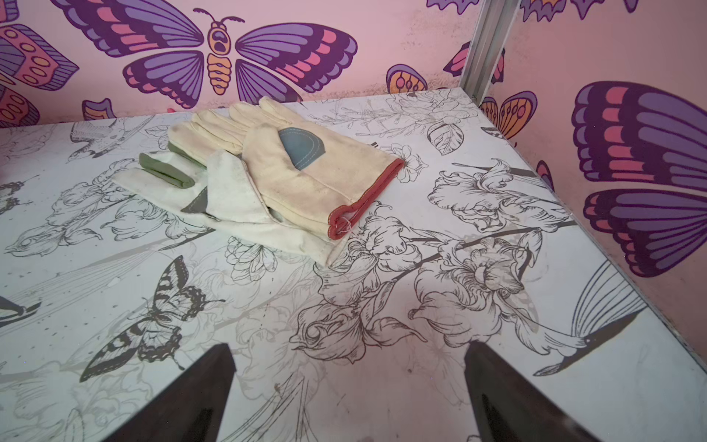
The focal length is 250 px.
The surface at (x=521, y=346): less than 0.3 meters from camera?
yes

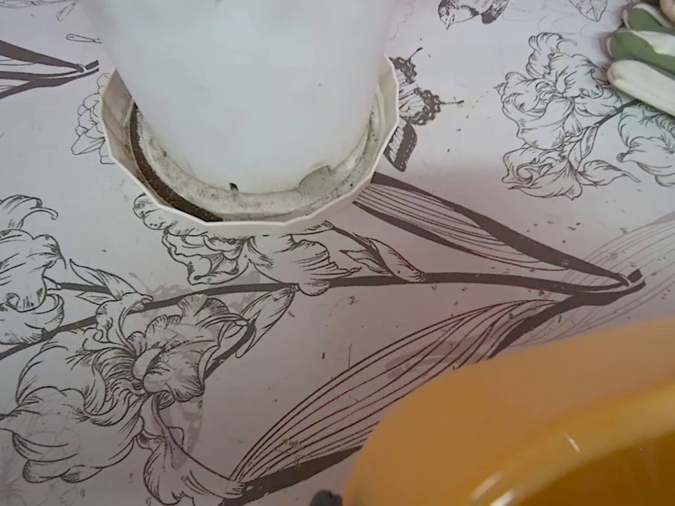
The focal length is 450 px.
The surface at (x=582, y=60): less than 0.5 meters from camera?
yes

